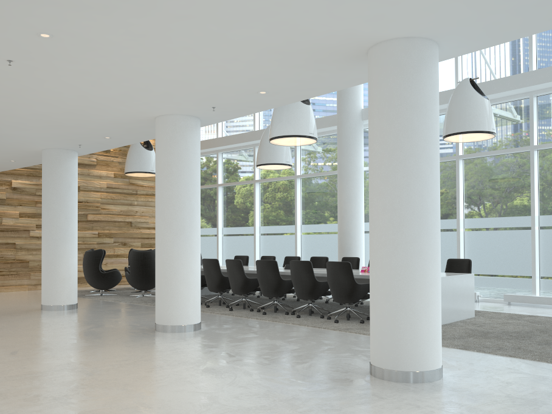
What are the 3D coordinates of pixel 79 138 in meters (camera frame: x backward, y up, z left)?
(-9.38, 1.19, 3.42)

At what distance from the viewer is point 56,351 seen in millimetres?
6169

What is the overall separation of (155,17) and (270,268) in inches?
221

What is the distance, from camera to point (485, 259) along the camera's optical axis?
11665 millimetres

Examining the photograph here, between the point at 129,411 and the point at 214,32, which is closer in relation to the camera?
the point at 129,411

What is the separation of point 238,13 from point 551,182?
8.65 meters

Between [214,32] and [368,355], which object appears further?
[368,355]

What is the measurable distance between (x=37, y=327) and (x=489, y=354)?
20.6 feet

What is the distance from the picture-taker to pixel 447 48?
5.25 meters

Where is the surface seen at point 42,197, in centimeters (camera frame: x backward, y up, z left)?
(-1035, 17, 450)

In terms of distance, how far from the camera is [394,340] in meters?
4.81

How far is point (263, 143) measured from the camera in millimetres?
12723

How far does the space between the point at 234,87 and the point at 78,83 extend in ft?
5.89

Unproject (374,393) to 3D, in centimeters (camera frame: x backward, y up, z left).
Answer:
(-442, -154, -82)

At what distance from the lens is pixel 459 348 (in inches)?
248

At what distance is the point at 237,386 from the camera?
15.1ft

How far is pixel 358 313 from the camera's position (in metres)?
9.50

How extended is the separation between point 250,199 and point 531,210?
8.26 m

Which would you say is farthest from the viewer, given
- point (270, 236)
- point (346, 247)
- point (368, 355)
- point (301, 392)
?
point (270, 236)

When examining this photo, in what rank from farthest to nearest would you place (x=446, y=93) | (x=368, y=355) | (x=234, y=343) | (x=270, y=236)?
(x=270, y=236)
(x=446, y=93)
(x=234, y=343)
(x=368, y=355)

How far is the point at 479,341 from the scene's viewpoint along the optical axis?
674 cm

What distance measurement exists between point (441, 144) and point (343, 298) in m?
5.76
